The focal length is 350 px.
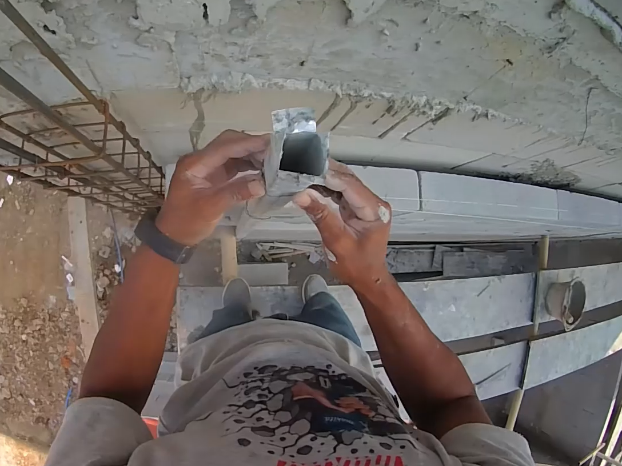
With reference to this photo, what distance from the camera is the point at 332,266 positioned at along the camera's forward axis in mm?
351

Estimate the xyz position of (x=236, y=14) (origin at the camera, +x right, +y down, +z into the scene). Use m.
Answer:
(-0.063, -0.224, 0.304)

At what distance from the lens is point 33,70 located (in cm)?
28.9

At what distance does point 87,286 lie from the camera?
0.865 meters

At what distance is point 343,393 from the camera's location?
39.1cm

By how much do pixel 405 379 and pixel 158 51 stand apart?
0.484 meters

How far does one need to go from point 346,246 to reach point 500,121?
0.442 meters

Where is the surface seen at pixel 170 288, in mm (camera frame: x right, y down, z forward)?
(-155, 63, 366)

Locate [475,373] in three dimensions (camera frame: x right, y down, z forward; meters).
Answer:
(0.919, 0.724, 1.622)

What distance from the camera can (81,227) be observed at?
85.5cm

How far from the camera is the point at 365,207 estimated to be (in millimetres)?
332

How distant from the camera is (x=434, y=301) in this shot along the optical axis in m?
1.550

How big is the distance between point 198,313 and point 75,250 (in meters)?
0.584

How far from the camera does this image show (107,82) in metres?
0.375

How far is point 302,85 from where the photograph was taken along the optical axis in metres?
0.461
